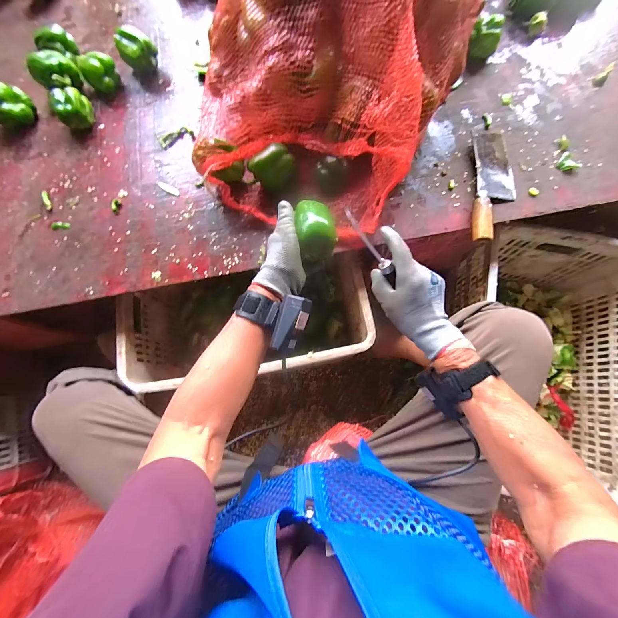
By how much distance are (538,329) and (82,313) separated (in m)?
1.049

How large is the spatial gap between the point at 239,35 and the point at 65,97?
0.403 m

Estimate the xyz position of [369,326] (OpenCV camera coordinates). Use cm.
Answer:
(12.1, 3.5, 58.6)

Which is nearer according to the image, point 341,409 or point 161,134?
point 161,134

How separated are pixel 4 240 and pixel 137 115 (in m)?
0.385

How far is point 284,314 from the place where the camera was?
0.363m

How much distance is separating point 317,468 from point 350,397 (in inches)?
20.22

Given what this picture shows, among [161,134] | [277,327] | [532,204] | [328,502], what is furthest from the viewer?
[161,134]

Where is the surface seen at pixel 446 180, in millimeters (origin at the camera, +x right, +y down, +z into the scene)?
(272, -253, 585)

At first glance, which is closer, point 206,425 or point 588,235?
point 206,425

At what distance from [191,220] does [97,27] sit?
620 mm

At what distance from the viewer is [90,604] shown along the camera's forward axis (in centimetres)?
13.8

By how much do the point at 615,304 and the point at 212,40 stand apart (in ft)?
3.318

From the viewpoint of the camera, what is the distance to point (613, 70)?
25.34 inches

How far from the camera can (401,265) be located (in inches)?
14.66

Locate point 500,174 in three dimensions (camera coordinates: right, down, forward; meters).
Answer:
(0.370, -0.260, 0.572)

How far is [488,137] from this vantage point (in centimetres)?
59.5

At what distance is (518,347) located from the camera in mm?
435

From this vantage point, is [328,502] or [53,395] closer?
[328,502]

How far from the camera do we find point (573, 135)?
1.982 feet

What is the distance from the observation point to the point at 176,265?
56.6 cm

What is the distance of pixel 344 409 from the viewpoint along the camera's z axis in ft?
2.596

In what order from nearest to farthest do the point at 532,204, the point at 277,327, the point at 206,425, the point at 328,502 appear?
1. the point at 328,502
2. the point at 206,425
3. the point at 277,327
4. the point at 532,204
